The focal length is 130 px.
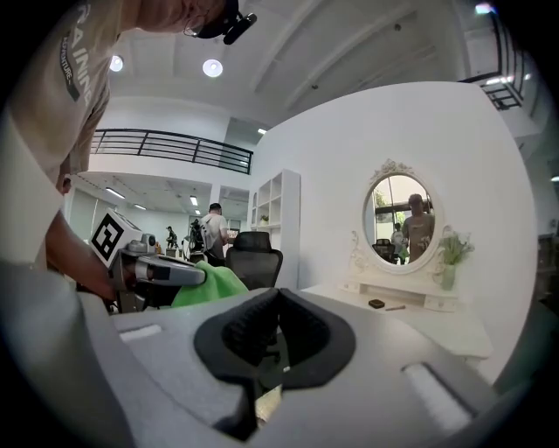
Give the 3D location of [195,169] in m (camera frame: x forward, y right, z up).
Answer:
(2.763, -2.104, 1.316)

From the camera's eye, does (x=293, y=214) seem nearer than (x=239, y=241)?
No

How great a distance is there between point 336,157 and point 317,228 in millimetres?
705

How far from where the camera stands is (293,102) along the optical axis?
11.251 feet

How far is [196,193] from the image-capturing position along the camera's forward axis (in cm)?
368.8

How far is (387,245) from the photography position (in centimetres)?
72.1

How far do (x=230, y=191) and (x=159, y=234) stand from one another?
189.28 inches

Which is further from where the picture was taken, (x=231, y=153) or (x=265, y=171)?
(x=231, y=153)

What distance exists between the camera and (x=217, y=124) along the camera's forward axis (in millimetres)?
3150

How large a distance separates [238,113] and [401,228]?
477.7 cm

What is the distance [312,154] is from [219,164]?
278.2cm

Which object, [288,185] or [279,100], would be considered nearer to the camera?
[288,185]

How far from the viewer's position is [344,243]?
39.11 inches

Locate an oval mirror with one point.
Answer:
[399, 219]

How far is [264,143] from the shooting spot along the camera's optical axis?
2851mm

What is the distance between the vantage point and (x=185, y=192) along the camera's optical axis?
138.24 inches

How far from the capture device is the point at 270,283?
101.0cm

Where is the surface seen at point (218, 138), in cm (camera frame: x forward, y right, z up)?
(315.8, -176.6, 239.1)
